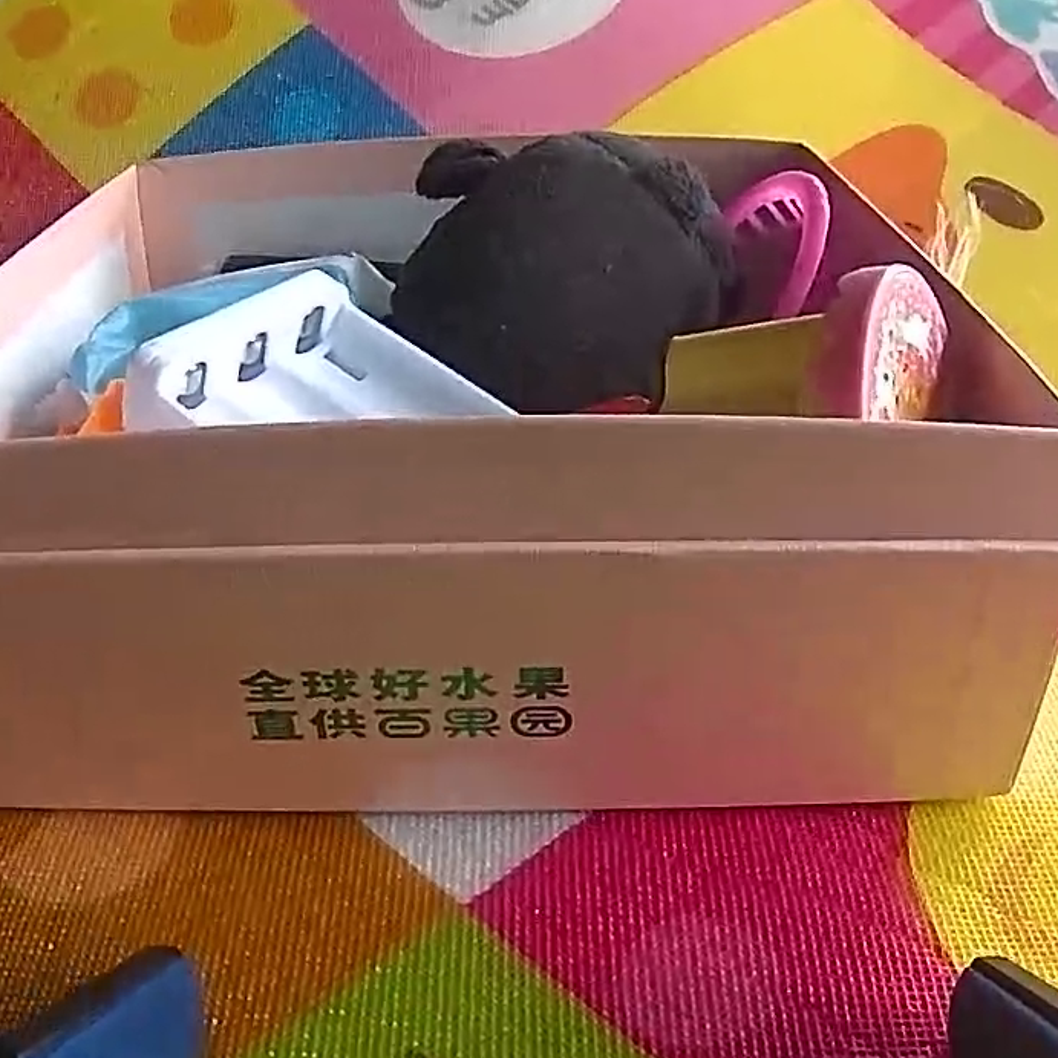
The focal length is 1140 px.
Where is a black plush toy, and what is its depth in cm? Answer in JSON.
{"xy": [577, 250], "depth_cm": 22.8}
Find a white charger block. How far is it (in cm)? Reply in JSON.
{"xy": [280, 354], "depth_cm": 19.3}
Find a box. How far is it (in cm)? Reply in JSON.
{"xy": [544, 610], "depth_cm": 16.1}
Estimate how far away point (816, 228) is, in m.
0.226
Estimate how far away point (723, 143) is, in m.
0.295
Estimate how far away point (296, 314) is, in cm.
19.7
